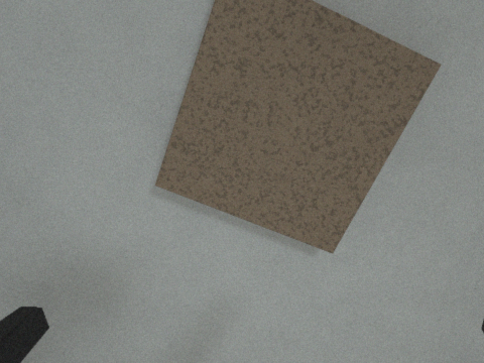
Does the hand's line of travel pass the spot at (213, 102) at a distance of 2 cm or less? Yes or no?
No.
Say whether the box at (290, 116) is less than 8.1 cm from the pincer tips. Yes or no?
No.
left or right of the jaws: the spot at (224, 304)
Left.
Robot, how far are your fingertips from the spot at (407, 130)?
Approx. 21.4 cm.
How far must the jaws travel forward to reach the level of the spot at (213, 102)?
Approx. 16.5 cm.
